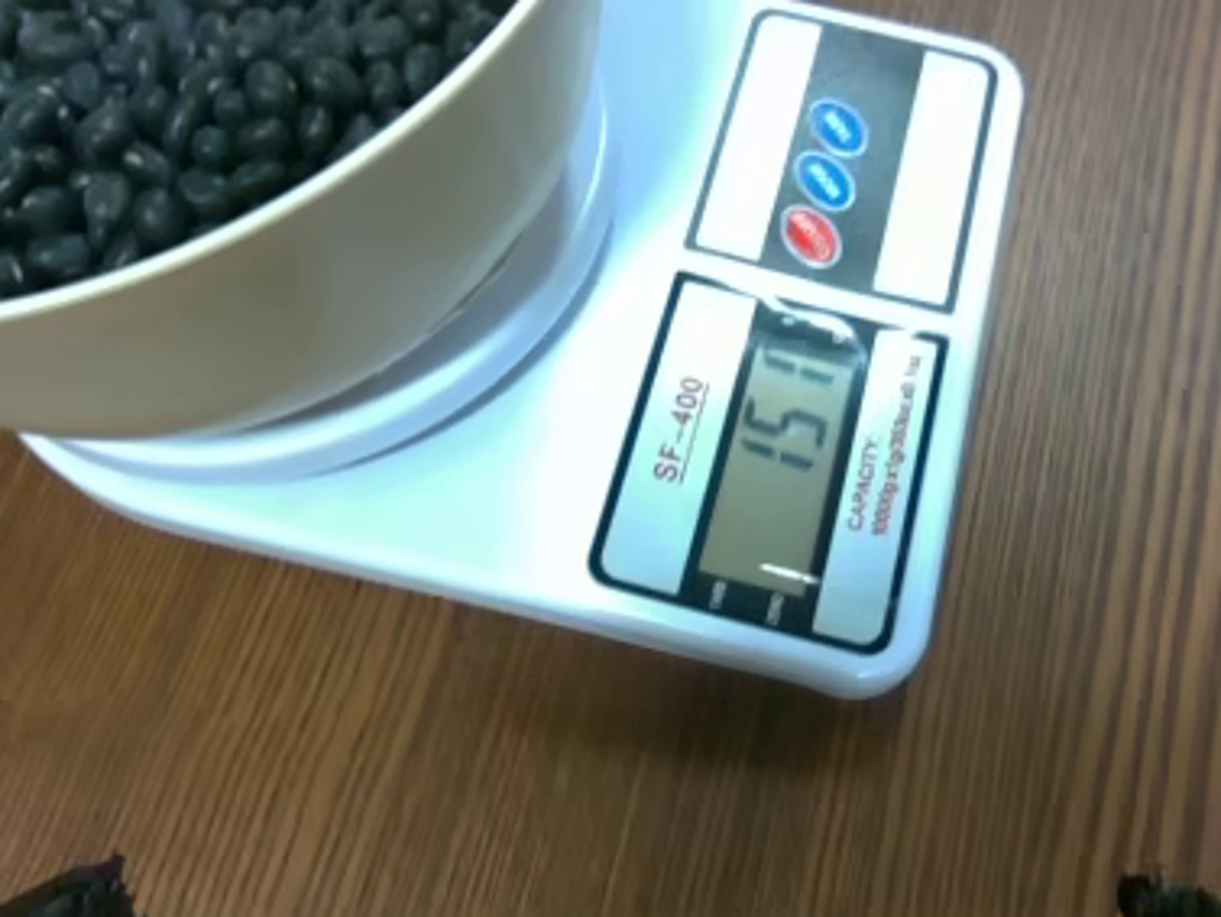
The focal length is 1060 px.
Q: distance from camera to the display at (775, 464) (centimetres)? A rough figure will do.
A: about 20 cm
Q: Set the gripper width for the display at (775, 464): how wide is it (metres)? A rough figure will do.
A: about 0.02 m
